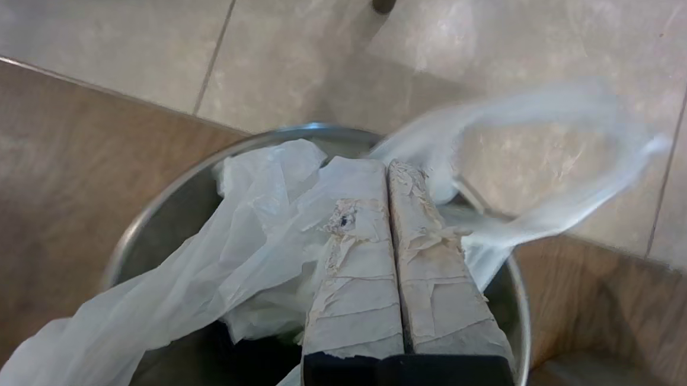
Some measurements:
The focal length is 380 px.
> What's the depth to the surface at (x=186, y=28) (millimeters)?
475 millimeters.
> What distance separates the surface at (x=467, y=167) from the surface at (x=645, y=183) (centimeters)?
My estimate is 23.8 centimeters.
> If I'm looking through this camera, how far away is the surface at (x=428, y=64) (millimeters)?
It's roughly 485 millimeters from the lens.
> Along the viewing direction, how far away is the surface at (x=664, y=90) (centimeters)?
Roughly 49.4 centimeters from the viewpoint.
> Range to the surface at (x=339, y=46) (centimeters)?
48.1 centimeters from the camera.
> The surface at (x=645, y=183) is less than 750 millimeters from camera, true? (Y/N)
Y
